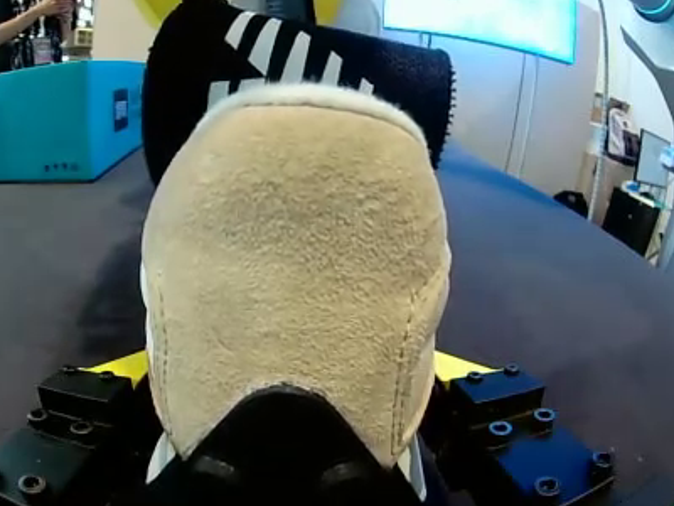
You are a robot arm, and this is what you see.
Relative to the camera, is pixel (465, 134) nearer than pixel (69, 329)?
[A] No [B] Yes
[A]
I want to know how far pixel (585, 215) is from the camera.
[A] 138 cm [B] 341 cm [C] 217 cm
[C]
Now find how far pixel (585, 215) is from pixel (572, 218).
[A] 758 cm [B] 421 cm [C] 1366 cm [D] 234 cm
[D]
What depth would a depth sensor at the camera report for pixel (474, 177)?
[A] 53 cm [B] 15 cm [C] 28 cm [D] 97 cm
[A]
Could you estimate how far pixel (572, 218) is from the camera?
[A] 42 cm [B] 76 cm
[A]
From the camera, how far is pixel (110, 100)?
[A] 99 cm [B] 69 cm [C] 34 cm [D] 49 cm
[C]
